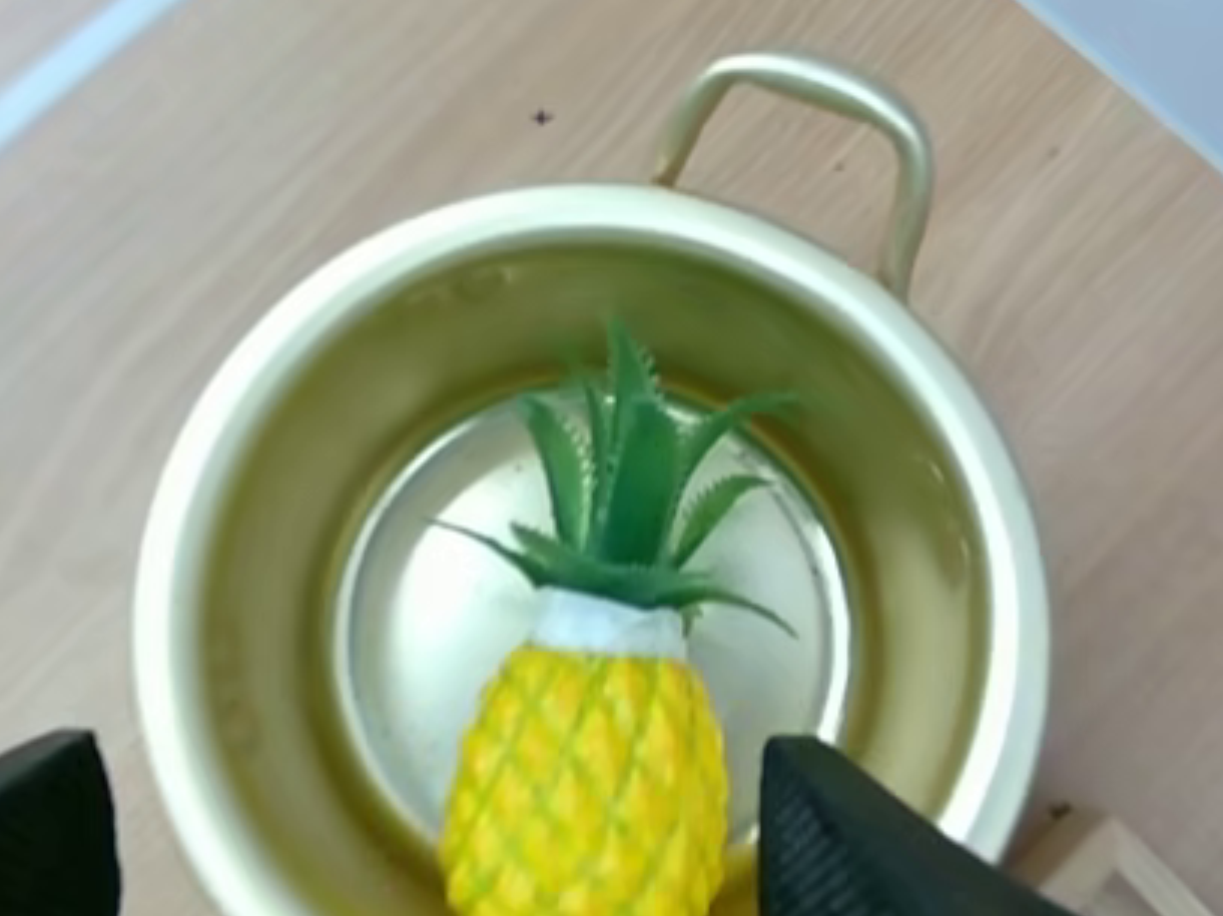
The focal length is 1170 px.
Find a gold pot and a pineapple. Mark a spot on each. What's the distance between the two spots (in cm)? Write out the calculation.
Gold pot: at (323, 632), depth: about 26.8 cm
Pineapple: at (581, 848), depth: about 21.3 cm
Offset in the image plane: about 6.7 cm
Depth offset = 26.8 - 21.3 = 5.5 cm
Total distance = sqrt(offset in the image plane^2 + depth offset^2) = sqrt(6.7^2 + 5.5^2) = 8.7 cm
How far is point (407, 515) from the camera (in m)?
0.279
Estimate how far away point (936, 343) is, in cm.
21.3
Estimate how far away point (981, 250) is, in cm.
29.6
